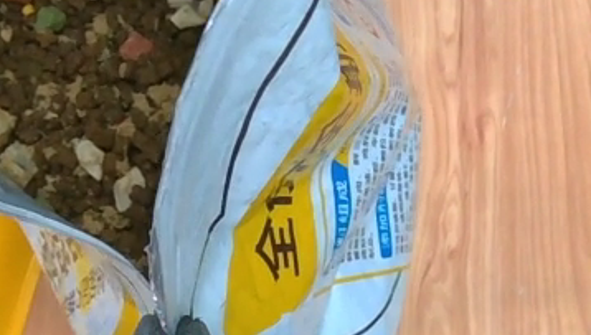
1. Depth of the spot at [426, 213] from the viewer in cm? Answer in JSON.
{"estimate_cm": 41.5}
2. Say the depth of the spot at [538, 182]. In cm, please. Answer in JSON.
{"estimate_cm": 41.1}
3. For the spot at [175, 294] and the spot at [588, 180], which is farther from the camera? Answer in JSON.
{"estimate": "spot at [588, 180]"}
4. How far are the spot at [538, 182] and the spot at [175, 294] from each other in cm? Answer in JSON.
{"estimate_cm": 31.4}
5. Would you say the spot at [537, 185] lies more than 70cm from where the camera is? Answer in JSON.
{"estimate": false}
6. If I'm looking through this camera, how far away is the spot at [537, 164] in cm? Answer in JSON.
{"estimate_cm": 41.1}
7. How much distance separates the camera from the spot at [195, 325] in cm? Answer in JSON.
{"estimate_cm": 13.0}
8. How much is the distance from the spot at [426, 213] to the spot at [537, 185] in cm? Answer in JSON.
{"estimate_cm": 5.9}
